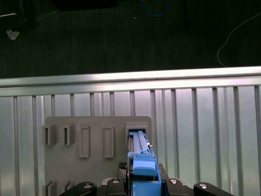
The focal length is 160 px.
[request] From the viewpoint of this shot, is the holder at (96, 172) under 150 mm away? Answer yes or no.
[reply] No
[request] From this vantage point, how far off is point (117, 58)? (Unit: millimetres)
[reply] Roughly 1148 mm
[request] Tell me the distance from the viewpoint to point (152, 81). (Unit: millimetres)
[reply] Roughly 315 mm
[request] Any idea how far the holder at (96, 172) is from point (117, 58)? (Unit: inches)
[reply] Roughly 37.4 in
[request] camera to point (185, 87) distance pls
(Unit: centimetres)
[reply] Roughly 31.4 cm
